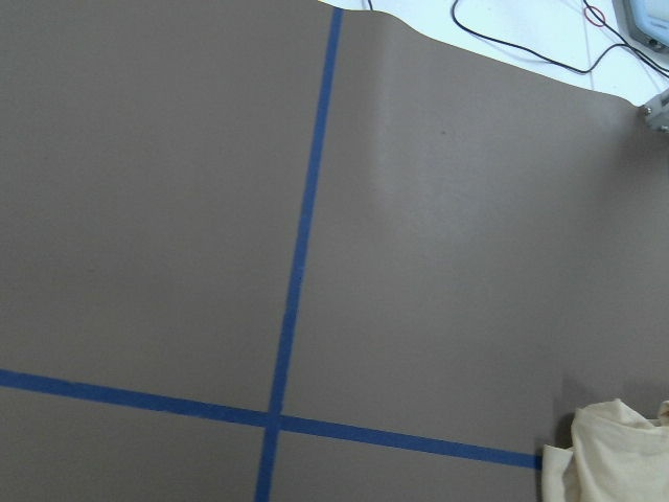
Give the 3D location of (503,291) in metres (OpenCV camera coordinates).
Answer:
(0.147, 0.033, 0.423)

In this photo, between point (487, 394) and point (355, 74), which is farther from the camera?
point (355, 74)

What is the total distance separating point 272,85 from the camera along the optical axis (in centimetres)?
43.4

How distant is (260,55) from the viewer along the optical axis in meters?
0.442

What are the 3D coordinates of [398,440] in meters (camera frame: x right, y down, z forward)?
(0.046, 0.136, 0.354)

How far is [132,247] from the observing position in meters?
0.351

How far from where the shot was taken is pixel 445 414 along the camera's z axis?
0.371 m

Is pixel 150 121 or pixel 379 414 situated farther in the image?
pixel 150 121

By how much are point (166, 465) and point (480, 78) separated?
0.456 metres

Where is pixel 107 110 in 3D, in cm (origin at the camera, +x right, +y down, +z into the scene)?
(-17.9, -11.3, 38.3)

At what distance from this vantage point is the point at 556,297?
43.6 centimetres

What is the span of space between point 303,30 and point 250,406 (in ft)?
1.134

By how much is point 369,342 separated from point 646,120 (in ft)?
1.418

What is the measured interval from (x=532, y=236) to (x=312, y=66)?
0.260m

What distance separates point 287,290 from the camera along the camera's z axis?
1.219ft

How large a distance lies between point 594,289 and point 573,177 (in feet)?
0.390

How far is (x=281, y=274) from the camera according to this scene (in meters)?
0.375

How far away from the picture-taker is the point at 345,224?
405 millimetres

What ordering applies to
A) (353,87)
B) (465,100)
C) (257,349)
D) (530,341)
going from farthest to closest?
(465,100) → (353,87) → (530,341) → (257,349)

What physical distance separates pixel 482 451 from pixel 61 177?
37.4cm

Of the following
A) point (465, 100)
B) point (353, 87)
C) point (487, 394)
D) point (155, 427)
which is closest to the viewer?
point (155, 427)

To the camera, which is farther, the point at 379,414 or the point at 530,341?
the point at 530,341

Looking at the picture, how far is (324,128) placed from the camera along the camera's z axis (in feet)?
1.423
